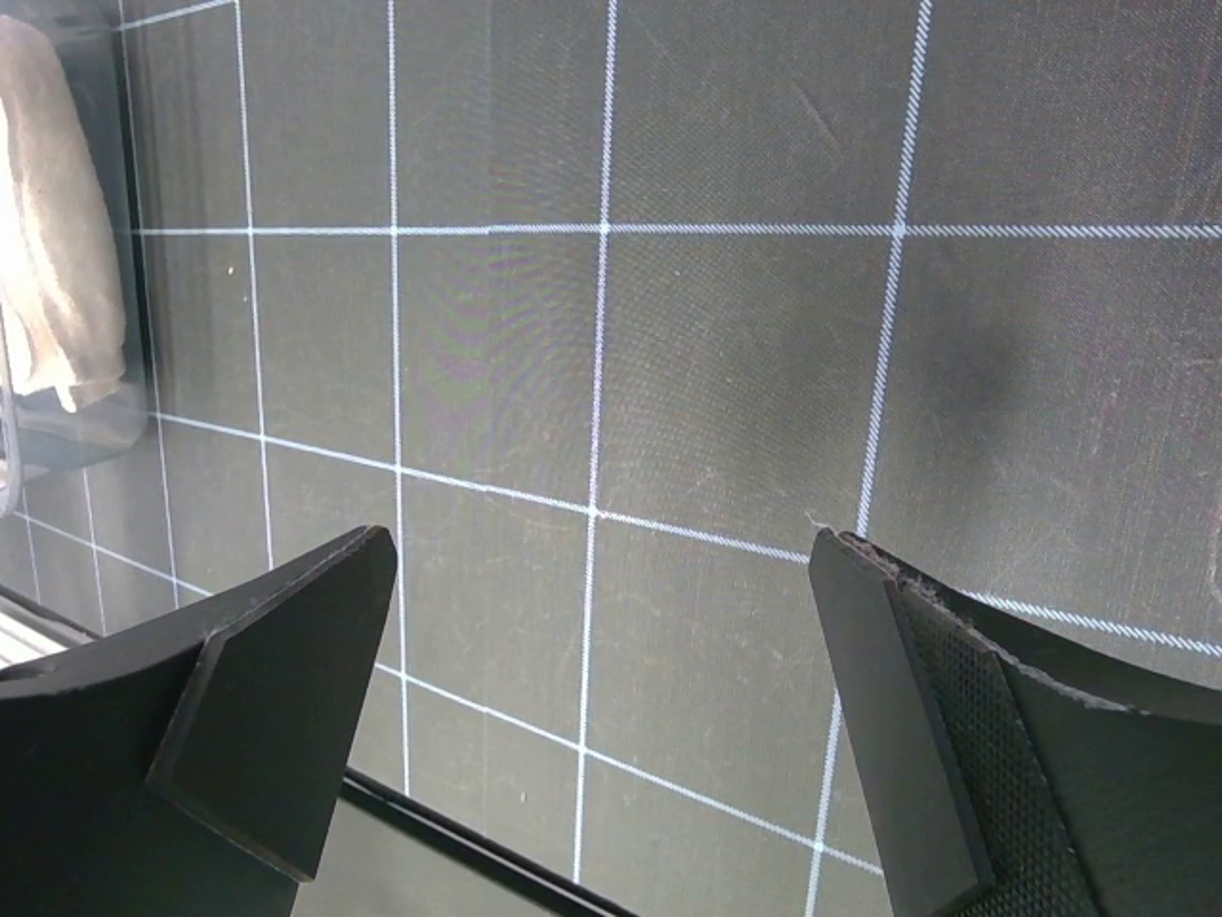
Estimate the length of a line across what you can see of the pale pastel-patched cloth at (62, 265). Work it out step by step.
True size ≈ 17.3 cm
Opposite edges: (62, 67), (62, 404)
Apparent size = 404 - 67 = 337 px
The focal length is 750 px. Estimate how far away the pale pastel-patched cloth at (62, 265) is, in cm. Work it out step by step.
Distance from the camera = focal length × true size / apparent size = 750 × 17.3 / 337 = 38.5 cm
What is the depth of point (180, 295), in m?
0.42
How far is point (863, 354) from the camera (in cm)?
23.5
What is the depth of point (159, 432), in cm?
46.0
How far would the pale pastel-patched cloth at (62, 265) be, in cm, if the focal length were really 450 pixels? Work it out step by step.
Distance from the camera = focal length × true size / apparent size = 450 × 17.3 / 337 = 23.1 cm
